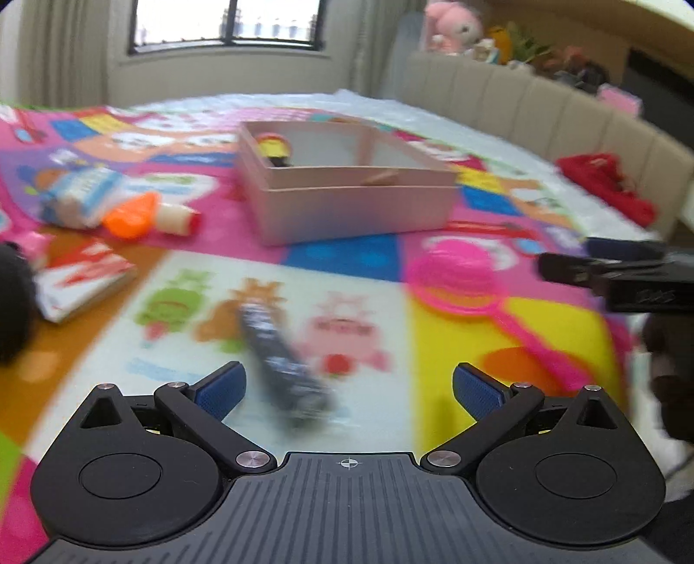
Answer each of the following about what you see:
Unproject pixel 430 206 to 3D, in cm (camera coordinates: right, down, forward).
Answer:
(7.9, -8.0, 30.7)

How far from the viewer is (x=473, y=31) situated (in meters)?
1.237

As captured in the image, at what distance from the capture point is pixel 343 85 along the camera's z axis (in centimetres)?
214.3

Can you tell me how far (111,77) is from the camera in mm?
1195

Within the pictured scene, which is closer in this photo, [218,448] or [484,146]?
[218,448]

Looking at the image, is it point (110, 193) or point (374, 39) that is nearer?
point (110, 193)

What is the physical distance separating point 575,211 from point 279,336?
664 millimetres

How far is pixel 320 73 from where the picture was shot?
6.567 ft

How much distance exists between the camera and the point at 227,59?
1.617m

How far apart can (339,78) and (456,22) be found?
3.637ft

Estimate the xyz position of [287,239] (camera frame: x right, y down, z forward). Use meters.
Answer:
(-0.051, -0.040, 0.262)

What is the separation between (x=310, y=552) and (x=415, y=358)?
155 mm

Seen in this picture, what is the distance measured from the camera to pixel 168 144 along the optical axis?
0.476 meters

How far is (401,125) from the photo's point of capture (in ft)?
2.894

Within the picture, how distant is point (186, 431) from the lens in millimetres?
70

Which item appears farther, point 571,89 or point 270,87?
point 270,87

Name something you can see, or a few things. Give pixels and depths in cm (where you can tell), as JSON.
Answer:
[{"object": "pink-beige box", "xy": [347, 208], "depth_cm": 26.7}, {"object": "red cloth", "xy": [607, 186], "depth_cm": 70.2}, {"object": "upturned pink mesh basket", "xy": [456, 273]}, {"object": "dark wrapped packet", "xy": [282, 364], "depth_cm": 14.9}, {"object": "yellow toy", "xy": [275, 149], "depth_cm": 35.2}]

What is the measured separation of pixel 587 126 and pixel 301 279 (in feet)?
4.037
